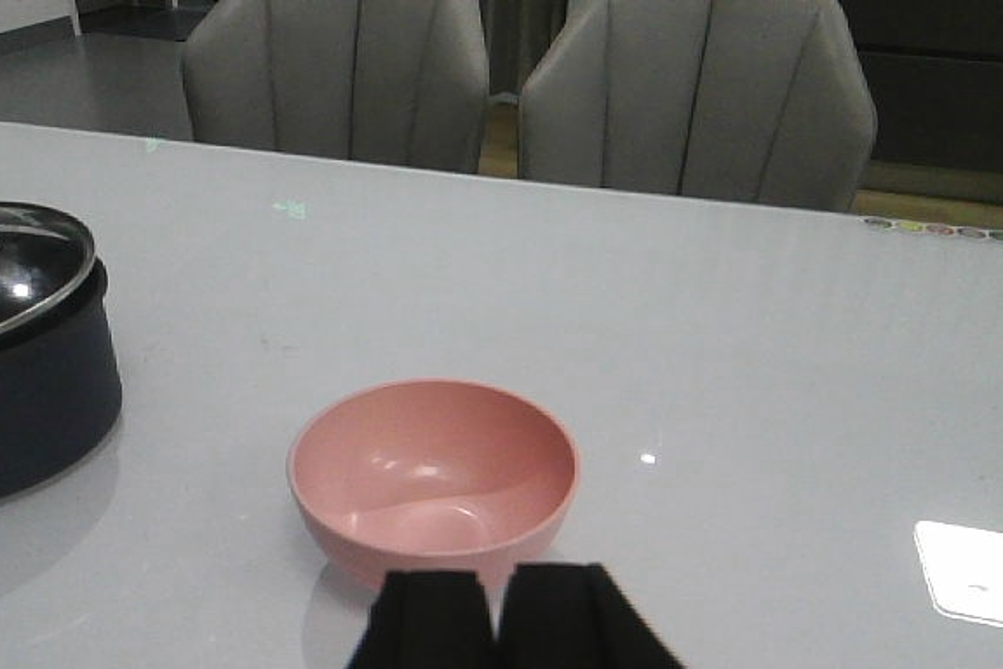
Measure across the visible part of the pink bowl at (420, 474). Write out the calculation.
Real span ≈ 13.0 cm
Opposite edges: (291, 483), (575, 483)
Span in the image = 575 - 291 = 284 px
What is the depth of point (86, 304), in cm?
44.5
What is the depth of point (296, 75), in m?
1.363
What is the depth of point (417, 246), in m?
0.754
